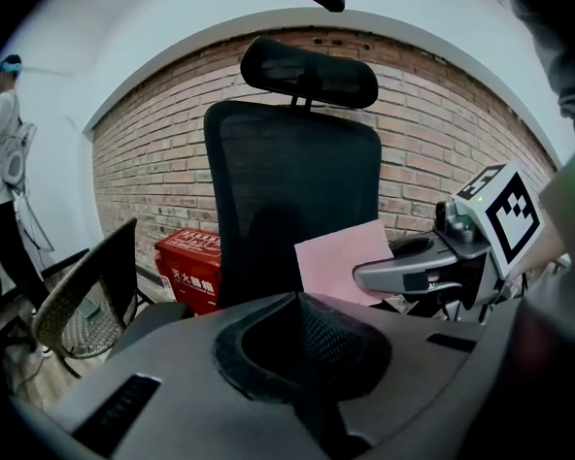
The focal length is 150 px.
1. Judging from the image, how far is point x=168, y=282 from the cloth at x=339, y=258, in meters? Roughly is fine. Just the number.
0.88
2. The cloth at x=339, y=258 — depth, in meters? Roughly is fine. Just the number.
0.16
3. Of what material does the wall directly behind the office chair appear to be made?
Brick
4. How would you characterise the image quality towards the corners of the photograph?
The corners are dark and the view is visibly curved, as with a wide-angle lens.
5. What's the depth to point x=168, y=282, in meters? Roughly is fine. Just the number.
0.64
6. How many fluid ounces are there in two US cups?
There are 16 US fluid ounces in two US cups.
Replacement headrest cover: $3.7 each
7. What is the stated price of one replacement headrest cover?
$3.7 each
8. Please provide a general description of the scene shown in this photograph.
The photograph shows an indoor room with a black high-backed office chair in front of an arched section of brick wall. A gripper on the right, fitted with a black-and-white patterned marker, holds a flat pink item. A red box and a woven chair are visible towards the left, and a person is partly in view at the left edge.
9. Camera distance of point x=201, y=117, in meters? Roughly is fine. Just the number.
0.49
